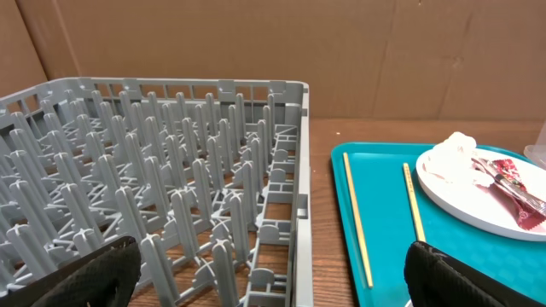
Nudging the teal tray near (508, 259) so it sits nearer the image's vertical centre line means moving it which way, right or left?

left

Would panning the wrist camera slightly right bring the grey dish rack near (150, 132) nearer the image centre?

no

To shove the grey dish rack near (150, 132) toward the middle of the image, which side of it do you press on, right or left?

left

